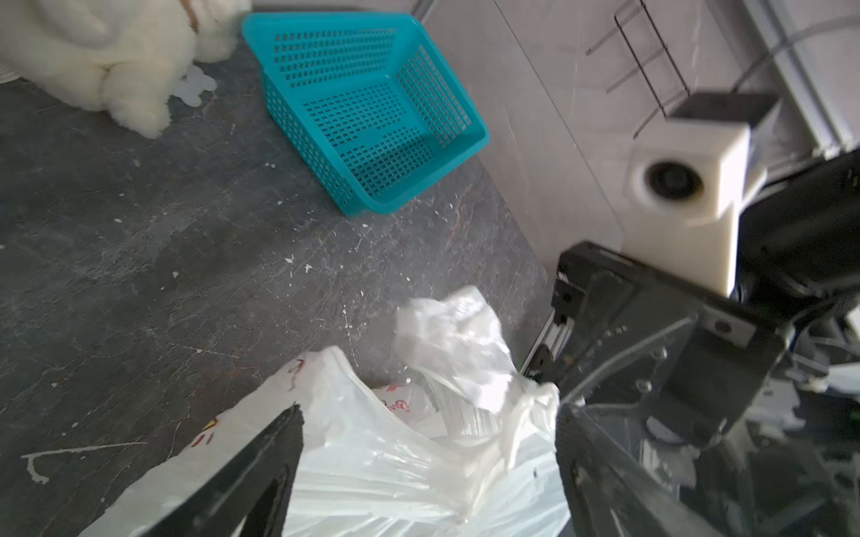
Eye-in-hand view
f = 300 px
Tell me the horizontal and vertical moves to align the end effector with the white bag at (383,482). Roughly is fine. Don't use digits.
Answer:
left by two centimetres, down by six centimetres
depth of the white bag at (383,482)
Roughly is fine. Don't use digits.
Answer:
fourteen centimetres
